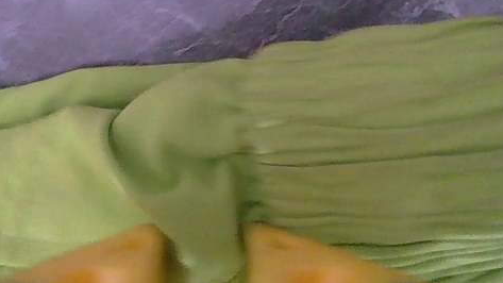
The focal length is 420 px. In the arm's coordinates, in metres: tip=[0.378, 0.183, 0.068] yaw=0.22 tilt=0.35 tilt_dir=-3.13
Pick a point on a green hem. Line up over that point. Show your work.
Green hem: pixel (202, 185)
Going straight down, the gripper lands at: (215, 227)
Error right in the picture ~ -0.006 m
Error up in the picture ~ 0.004 m
Picture right, in the arm's axes = (cos(yaw), sin(yaw)) = (cos(0.22), sin(0.22)) = (0.976, 0.218)
Picture up, in the arm's axes = (-sin(yaw), cos(yaw)) = (-0.218, 0.976)
Move = error right * picture right + error up * picture up = -0.006 * (0.976, 0.218) + 0.004 * (-0.218, 0.976) = (-0.007, 0.003) m
Goal = tip + move = (0.378, 0.183) + (-0.007, 0.003) = (0.371, 0.186) m
Length of the move = sqrt((-0.007)**2 + 0.003**2) = 0.008 m
Lined up before moving (within 0.02 m)? 0.008 < 0.02, so yes
